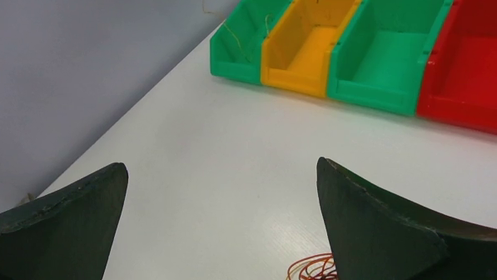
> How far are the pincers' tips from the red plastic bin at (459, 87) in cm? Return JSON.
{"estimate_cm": 41.7}
